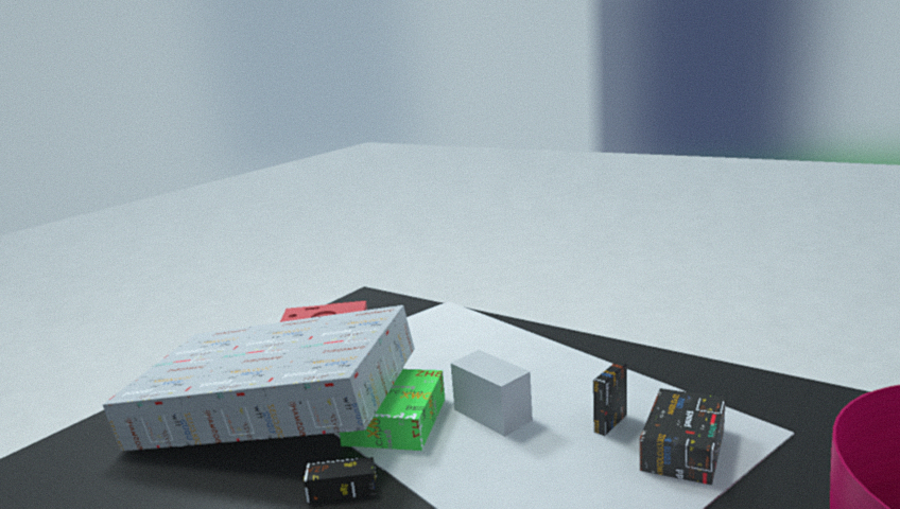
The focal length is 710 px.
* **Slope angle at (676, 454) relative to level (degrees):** 90
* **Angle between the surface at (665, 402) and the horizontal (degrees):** 0
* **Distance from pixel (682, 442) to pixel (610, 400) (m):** 0.080
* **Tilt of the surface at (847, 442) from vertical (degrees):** 3
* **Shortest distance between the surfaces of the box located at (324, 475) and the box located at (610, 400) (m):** 0.186
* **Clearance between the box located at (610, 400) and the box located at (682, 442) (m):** 0.027
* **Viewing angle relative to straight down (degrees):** 72
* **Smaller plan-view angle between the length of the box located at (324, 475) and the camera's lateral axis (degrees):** 4
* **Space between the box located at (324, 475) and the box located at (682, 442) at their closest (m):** 0.205
